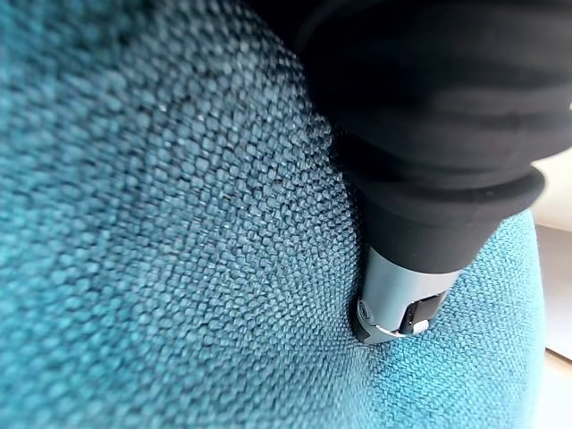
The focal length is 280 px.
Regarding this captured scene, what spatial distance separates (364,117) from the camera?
0.227ft

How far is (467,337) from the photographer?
0.106m

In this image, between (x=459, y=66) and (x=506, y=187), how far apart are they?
0.039m

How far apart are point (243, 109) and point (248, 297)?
0.043 m

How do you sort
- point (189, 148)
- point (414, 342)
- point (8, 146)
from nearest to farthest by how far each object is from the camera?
point (8, 146) < point (189, 148) < point (414, 342)

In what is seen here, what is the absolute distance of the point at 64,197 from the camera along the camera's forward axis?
47 mm

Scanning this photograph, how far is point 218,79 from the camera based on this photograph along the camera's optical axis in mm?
52

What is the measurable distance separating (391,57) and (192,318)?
0.066 metres

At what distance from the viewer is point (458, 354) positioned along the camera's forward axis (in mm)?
103

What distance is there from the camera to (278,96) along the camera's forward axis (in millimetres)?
67

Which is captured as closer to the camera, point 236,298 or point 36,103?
point 36,103

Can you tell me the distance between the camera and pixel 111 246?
5.3 centimetres

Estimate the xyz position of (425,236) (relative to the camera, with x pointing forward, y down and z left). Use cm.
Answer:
(7.8, 0.2, -3.7)

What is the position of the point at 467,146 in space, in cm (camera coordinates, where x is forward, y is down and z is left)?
(6.4, -1.9, -4.0)

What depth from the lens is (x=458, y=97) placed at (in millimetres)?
56

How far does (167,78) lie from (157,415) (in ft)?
0.209

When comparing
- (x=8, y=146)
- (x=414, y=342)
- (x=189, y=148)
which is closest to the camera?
(x=8, y=146)

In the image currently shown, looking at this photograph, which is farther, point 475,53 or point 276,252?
point 276,252

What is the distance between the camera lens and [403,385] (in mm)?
103

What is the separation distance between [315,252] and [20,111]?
5.8cm

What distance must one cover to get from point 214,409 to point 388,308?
0.055 meters

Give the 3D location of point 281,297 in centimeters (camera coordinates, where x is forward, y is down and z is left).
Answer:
(7.0, 1.7, 0.3)
